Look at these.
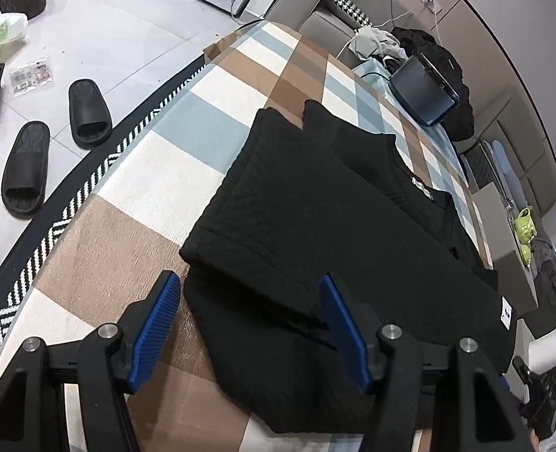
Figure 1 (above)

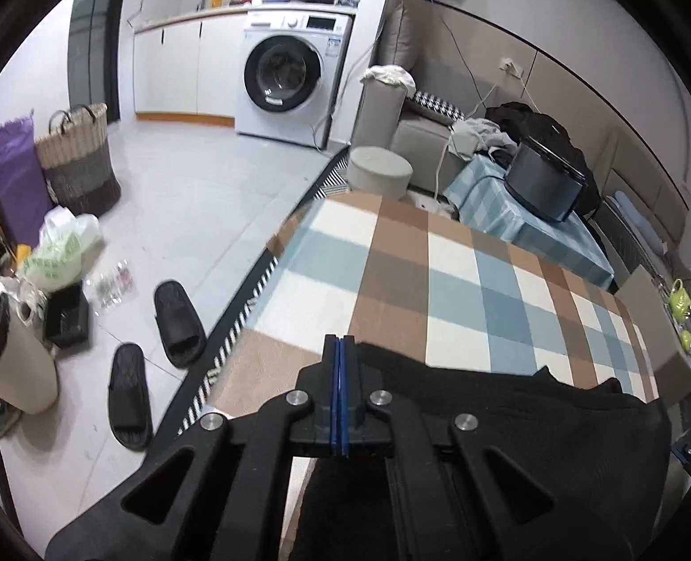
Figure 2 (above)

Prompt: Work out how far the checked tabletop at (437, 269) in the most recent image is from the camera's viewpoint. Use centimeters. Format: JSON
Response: {"answer_cm": 29.9}

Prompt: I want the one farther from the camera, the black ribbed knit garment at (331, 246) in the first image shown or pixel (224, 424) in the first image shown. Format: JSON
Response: {"answer": "black ribbed knit garment at (331, 246) in the first image shown"}

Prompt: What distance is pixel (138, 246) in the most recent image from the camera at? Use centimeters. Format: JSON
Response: {"answer_cm": 83.3}

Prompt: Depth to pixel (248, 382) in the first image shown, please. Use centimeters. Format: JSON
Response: {"answer_cm": 13.7}

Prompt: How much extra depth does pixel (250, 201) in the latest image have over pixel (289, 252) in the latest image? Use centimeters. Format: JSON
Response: {"answer_cm": 88.9}

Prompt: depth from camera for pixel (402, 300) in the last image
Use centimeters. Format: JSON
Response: {"answer_cm": 25.7}

